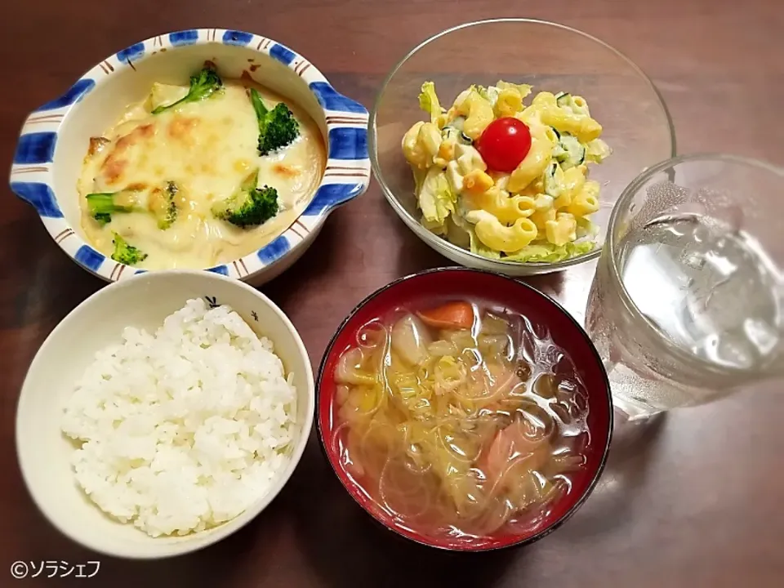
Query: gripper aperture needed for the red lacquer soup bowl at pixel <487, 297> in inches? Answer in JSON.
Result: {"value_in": 4.6}
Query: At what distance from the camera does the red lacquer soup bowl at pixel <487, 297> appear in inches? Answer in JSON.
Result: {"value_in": 17.6}
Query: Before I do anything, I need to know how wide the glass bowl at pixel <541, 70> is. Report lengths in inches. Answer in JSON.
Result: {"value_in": 5.7}
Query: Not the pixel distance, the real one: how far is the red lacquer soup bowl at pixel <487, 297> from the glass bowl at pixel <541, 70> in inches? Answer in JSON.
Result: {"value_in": 5.9}
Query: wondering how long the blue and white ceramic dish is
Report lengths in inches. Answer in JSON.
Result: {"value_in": 6.4}
